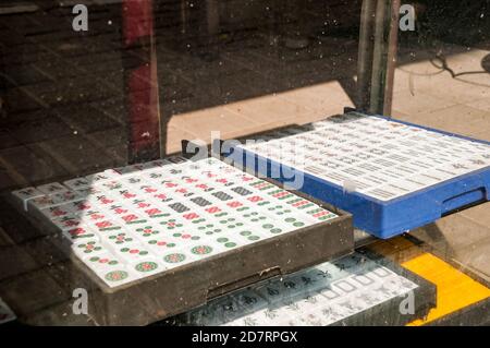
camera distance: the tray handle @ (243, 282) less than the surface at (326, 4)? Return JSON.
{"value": true}
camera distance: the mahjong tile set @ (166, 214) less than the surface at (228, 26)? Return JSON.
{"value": true}
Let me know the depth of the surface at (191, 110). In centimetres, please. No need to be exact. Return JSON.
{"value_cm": 163}
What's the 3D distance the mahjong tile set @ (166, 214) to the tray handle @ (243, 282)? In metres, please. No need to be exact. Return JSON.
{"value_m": 0.16}
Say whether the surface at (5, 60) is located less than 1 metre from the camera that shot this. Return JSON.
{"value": false}
